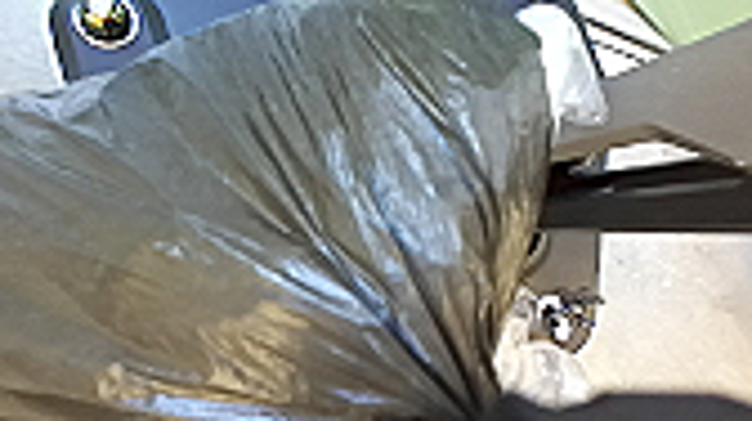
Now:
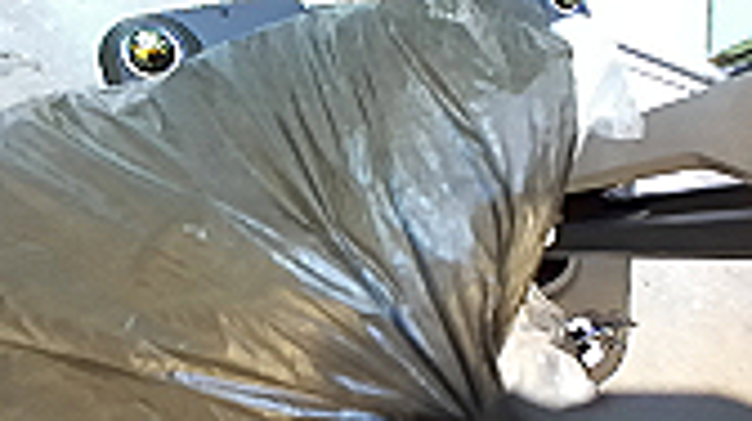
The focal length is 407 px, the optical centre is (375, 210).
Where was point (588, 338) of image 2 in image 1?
[557, 315]
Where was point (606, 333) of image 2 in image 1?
[574, 311]
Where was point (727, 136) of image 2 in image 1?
[676, 103]
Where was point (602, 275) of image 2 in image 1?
[571, 252]
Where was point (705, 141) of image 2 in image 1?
[655, 108]
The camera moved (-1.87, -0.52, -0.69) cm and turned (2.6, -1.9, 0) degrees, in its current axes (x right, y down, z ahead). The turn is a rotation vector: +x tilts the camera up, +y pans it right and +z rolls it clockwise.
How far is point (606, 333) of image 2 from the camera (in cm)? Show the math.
Same point in image 1: (574, 311)
Lens distortion: small
Without the rotation = (574, 311) rotated by (-2.6, 1.9, 0) degrees = (594, 333)
Shift in x = 594 - 606 = -12 px
Pixels from centre = 594 - 375 = 219 px
Depth = (focal length * move right - pixels from centre * move ahead) / shift = (407 * (-1.87) - 219 * (-0.69)) / (-12) = (-761.09 - (-151.11)) / (-12) = -609.98 / (-12) = 50.8 cm
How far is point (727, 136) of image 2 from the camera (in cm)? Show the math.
Same point in image 1: (676, 103)
Lens distortion: small
Without the rotation = (676, 103) rotated by (-2.6, 1.9, 0) degrees = (694, 120)
Shift in x = 694 - 727 = -33 px
Pixels from centre = 694 - 375 = 319 px
Depth = (focal length * move right - pixels from centre * move ahead) / shift = (407 * (-1.87) - 319 * (-0.69)) / (-33) = (-761.09 - (-220.11)) / (-33) = -540.98 / (-33) = 16.4 cm
